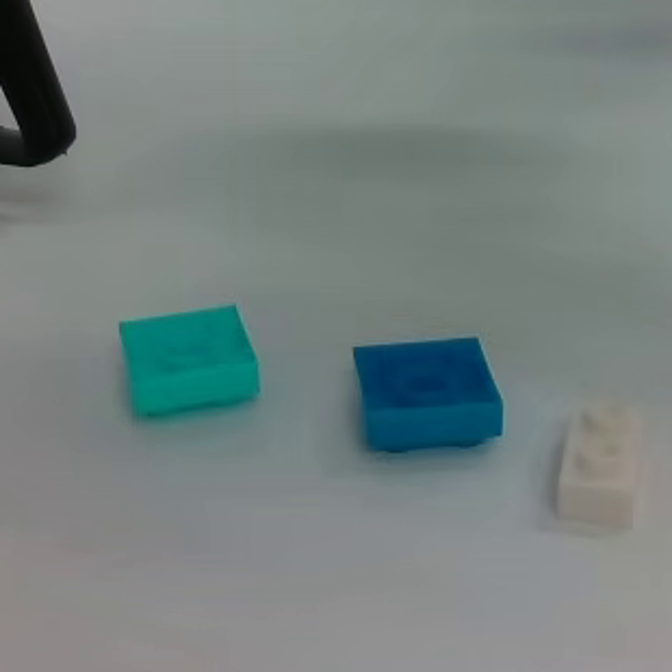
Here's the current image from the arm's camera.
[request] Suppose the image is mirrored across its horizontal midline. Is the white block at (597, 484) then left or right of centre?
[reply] right
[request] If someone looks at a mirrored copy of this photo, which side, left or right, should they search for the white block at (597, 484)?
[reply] left
